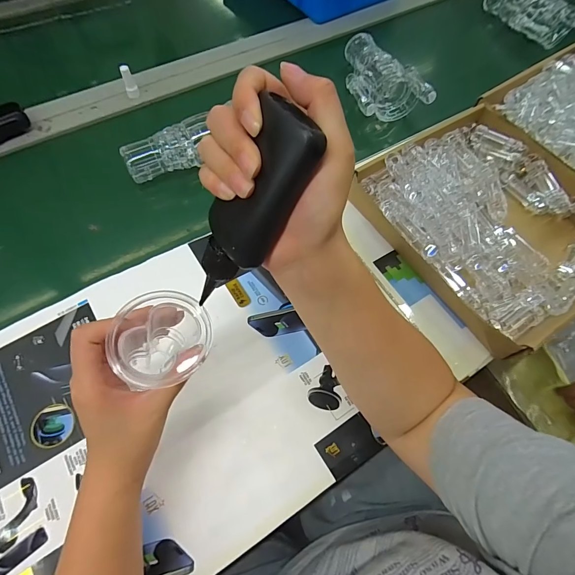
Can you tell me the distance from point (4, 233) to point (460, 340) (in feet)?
2.773

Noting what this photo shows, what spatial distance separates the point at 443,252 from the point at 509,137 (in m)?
0.251

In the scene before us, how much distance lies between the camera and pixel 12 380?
0.385 m

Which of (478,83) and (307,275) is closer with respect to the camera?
(307,275)

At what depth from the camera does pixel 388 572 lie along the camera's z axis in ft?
0.901

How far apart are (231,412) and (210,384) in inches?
1.52

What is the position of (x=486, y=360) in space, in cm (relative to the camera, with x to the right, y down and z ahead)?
(24.2, 8.8, 42.4)

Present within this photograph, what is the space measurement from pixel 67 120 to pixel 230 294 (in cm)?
42.9

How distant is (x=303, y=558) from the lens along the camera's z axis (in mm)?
436

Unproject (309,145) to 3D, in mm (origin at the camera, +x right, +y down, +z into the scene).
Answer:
(11, -69, 170)

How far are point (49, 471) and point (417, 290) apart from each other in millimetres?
459

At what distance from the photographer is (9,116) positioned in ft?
1.860

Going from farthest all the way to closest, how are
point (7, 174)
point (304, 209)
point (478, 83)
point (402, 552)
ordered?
point (478, 83)
point (7, 174)
point (402, 552)
point (304, 209)

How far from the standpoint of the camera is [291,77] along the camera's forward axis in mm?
183

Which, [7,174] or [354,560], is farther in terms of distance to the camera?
[7,174]

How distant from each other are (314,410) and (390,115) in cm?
51.2

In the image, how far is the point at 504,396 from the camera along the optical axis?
0.513m

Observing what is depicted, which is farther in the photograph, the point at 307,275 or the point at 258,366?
the point at 258,366

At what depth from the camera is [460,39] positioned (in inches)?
34.05

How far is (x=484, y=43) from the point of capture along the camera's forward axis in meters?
0.828

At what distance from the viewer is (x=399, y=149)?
1.604ft

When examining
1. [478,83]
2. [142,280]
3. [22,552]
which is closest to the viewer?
[22,552]

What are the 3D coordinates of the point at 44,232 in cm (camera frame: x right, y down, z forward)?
(-53.1, -12.0, 76.0)
